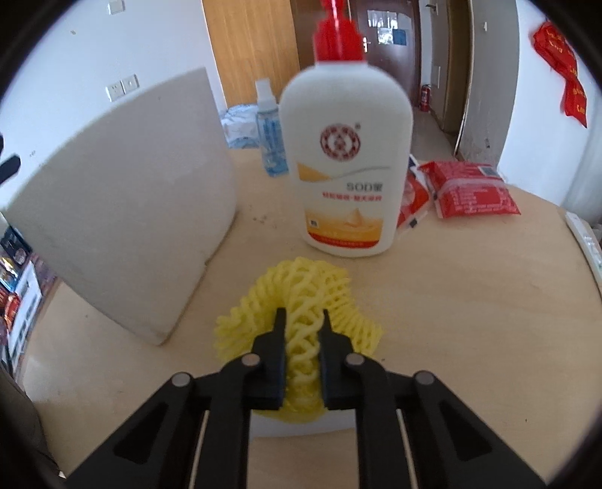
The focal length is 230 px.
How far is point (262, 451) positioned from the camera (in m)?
0.10

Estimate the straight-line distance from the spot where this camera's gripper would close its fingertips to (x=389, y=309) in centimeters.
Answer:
6.8

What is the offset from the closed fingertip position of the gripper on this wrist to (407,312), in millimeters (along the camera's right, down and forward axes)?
(76, 4, 23)

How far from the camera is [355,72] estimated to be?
0.08 m

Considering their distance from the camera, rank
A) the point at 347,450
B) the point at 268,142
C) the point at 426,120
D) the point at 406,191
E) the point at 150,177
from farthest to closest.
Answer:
the point at 426,120 → the point at 268,142 → the point at 406,191 → the point at 150,177 → the point at 347,450

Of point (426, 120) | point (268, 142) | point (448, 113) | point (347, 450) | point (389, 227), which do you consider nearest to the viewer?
point (347, 450)

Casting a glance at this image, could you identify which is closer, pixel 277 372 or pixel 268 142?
pixel 277 372

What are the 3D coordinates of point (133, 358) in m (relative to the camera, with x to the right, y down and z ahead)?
(-0.150, 0.091, 0.149)

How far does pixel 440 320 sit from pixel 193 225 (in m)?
0.21

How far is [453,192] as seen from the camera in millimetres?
190

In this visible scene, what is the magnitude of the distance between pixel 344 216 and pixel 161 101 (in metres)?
0.15

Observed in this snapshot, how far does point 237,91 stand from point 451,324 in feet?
5.57

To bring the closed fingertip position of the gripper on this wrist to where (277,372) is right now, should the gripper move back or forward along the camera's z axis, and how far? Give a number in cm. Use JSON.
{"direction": "back", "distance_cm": 5.5}

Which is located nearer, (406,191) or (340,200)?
(340,200)

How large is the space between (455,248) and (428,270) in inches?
1.68

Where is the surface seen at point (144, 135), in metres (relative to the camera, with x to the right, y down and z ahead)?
(-0.098, -0.075, 0.104)

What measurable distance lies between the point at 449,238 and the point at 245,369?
0.21 meters

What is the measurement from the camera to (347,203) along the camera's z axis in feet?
0.47

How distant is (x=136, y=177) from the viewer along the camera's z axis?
10.9 centimetres

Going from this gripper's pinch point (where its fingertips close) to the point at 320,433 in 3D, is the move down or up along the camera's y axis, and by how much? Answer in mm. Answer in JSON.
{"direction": "down", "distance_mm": 71}

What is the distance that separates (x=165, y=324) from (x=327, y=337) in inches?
5.35

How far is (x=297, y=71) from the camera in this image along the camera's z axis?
3.444ft

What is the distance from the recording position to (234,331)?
10.9cm

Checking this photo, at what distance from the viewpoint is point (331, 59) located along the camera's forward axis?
8.3 centimetres

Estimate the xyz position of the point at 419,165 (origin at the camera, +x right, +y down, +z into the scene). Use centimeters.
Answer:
(14.3, -11.0, 23.7)

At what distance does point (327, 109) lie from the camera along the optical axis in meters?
0.10
